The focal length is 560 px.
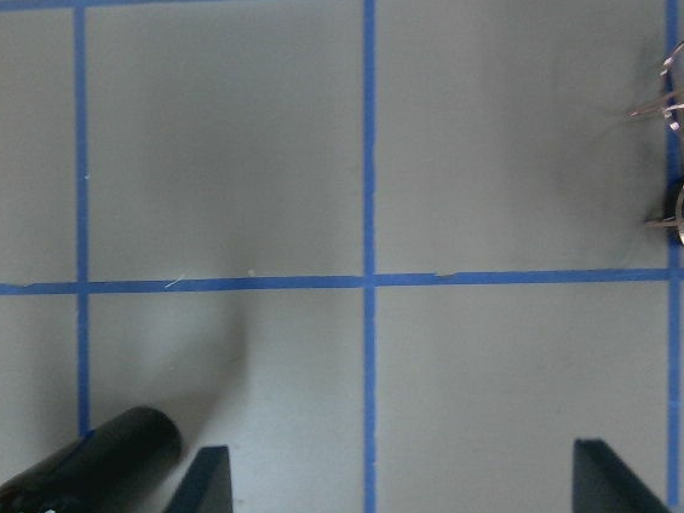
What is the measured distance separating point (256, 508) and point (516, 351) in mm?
252

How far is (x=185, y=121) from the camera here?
46.9cm

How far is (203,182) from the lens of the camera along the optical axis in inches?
18.46

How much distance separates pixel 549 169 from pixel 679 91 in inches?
4.75

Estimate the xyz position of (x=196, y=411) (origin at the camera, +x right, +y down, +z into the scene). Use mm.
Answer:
(-121, 130, 475)

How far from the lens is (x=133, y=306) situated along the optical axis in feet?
1.563

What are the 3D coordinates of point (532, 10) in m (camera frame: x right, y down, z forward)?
(0.153, -0.199, 0.443)

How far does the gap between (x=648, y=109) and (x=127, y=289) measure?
450mm

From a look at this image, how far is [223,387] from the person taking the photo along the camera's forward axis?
47.2 cm

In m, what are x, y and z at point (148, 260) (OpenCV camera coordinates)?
(-0.162, 0.003, 0.474)

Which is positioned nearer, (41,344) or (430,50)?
(430,50)

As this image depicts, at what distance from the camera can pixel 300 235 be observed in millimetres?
463

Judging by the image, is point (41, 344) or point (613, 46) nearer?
point (613, 46)

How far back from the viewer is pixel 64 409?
1.588 feet

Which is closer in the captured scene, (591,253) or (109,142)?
(591,253)

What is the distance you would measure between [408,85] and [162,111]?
20.6cm

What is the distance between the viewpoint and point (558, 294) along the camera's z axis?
17.63 inches

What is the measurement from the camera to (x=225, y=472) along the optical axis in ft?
0.466

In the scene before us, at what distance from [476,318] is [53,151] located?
380 millimetres

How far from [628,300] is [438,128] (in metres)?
0.207

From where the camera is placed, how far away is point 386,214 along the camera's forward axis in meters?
0.457
